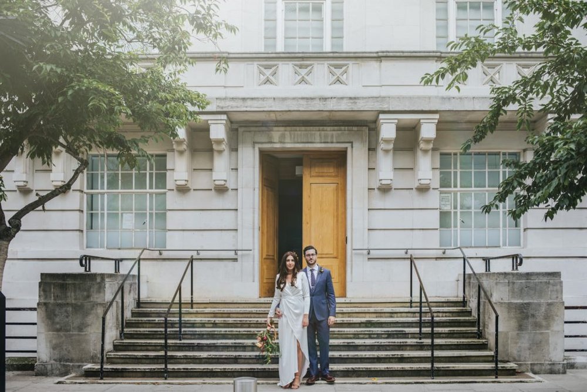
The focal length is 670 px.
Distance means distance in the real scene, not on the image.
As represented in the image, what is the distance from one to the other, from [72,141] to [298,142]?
5209 mm

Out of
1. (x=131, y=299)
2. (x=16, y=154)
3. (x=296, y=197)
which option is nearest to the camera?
(x=16, y=154)

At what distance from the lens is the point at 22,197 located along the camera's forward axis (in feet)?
47.1

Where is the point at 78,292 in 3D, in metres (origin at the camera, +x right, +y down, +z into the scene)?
(-3.72, 1.68, 11.67)

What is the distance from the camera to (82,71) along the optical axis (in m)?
9.09

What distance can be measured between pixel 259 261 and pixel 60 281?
13.8 ft

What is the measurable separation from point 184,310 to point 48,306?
8.29 feet

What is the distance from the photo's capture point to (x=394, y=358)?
11.2m

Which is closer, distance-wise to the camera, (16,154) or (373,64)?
(16,154)

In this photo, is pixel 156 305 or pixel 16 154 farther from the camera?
pixel 156 305

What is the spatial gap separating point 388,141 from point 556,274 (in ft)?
13.7

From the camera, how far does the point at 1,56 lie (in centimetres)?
879

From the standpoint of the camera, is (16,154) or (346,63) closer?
(16,154)

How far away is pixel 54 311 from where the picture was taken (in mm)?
11633

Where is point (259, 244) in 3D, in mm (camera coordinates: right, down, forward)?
(-731, 1037, 14336)

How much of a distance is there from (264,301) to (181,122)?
447cm

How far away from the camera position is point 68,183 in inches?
395

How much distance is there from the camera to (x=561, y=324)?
11.4m

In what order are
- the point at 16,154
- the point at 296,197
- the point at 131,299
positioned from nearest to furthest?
the point at 16,154, the point at 131,299, the point at 296,197

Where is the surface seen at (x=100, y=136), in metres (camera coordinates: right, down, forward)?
(-2.93, -0.90, 10.23)

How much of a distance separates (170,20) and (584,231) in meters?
9.35

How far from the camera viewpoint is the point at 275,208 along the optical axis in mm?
15492

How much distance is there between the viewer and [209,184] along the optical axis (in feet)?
47.1
